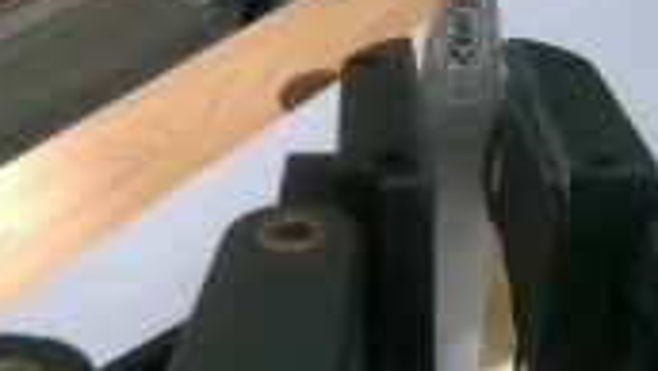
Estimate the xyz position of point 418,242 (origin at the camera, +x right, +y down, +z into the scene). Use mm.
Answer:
(9, 6, 85)

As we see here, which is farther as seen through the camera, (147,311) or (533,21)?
(533,21)

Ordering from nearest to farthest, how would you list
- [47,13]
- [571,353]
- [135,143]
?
[571,353] → [135,143] → [47,13]

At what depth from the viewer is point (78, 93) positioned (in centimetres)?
151.9

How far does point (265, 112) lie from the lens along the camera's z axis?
1.525ft

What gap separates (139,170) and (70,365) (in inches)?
14.78

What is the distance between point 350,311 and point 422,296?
1.6 cm

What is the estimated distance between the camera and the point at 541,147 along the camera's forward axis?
90 mm

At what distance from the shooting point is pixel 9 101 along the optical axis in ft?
4.937

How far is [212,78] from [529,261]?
0.416 metres

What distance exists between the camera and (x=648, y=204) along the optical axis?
0.271 feet

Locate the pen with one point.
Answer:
(453,170)

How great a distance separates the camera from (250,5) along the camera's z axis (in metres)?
1.699

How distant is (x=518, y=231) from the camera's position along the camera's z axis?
9.3cm

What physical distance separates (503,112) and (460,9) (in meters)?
0.013

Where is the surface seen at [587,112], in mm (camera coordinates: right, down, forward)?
(29, -8, 92)

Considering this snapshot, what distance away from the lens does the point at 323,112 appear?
0.430 meters

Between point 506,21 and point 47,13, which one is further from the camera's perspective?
point 47,13
